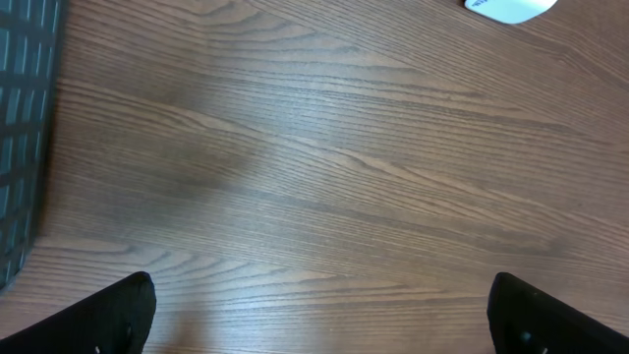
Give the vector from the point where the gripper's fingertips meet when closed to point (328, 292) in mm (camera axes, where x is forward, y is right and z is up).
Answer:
(334, 18, -121)

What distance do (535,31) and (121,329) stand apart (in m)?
0.545

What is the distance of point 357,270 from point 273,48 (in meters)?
0.299

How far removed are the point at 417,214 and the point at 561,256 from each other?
29.4cm

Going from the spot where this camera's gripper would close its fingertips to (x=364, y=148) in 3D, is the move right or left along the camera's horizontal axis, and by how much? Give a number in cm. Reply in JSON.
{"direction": "right", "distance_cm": 6.1}

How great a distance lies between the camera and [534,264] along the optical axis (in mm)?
514

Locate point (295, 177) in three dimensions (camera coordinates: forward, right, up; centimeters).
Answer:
(38.6, -2.5, 0.1)

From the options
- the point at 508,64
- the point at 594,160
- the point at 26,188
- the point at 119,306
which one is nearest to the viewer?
the point at 119,306

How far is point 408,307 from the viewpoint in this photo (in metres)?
0.468

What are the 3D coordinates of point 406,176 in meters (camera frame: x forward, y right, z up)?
(0.423, 0.119, 0.002)

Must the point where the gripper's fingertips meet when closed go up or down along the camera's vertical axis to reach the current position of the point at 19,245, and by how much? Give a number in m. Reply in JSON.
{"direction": "down", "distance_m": 0.026}

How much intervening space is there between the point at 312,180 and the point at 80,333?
331mm

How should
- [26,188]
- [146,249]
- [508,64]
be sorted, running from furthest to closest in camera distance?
[508,64] → [146,249] → [26,188]

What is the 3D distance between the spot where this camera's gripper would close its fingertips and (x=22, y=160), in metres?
0.287

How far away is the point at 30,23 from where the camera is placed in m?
0.226

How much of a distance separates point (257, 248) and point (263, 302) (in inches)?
2.97

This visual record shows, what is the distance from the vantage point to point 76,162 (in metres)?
0.325

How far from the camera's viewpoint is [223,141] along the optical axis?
1.170 feet

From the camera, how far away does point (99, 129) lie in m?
0.324

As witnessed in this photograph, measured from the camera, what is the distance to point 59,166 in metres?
0.322

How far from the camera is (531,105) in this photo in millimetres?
451

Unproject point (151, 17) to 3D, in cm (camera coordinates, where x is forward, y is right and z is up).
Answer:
(31.6, -16.4, 16.1)

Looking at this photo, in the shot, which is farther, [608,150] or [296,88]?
[608,150]

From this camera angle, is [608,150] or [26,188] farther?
[608,150]

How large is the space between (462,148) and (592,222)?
0.300 m

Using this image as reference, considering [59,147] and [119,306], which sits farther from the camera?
[59,147]

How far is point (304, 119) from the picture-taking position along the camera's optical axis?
37.4cm
